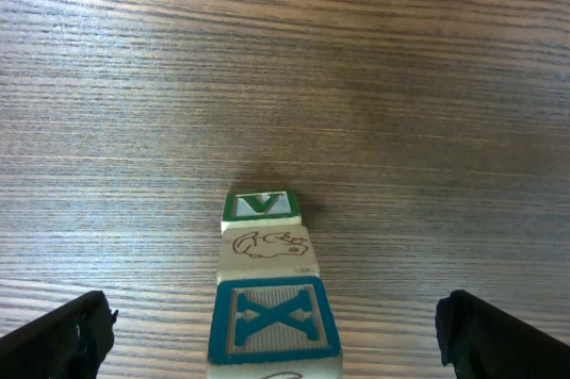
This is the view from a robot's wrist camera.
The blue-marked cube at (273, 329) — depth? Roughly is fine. approx. 3 inches
